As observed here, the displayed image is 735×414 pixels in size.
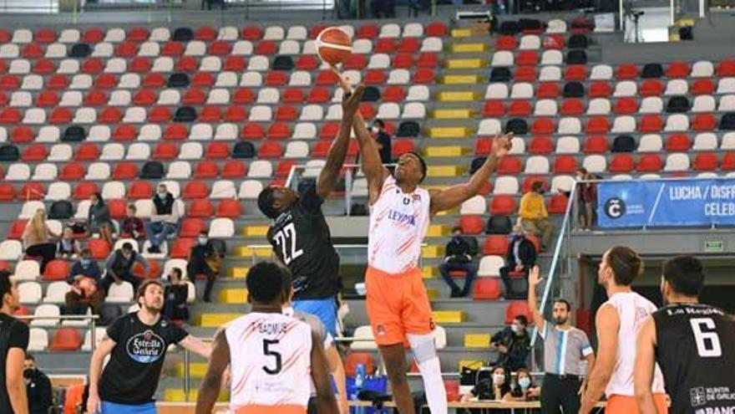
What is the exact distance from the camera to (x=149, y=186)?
30297mm

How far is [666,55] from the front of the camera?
3331 cm

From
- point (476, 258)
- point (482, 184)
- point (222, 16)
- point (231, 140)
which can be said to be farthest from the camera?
point (222, 16)

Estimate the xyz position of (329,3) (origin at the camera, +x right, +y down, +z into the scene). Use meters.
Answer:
(-0.88, -4.68, 37.88)

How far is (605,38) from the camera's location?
113 ft

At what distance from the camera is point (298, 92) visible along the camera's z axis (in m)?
33.2

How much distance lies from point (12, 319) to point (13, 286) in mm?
274

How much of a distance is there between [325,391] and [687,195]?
54.6 ft

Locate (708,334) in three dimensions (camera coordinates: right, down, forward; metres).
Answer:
(2.04, 0.76, 9.80)

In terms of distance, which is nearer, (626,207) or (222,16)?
(626,207)

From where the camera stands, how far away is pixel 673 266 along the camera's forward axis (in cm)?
991

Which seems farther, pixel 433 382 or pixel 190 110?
pixel 190 110

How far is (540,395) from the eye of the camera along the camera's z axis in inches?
756

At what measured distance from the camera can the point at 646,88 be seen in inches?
1254

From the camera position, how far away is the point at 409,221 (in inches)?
506

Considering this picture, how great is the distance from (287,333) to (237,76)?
25.2 m

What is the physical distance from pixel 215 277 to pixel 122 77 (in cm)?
898

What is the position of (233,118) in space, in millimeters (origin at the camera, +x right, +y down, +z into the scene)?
(-2668, -1762, 32656)

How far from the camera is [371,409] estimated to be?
21312mm

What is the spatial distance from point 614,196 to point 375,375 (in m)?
5.22

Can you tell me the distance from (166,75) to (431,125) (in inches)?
251

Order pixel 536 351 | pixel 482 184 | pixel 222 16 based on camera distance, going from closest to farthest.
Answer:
pixel 482 184 < pixel 536 351 < pixel 222 16

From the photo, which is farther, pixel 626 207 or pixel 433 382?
pixel 626 207
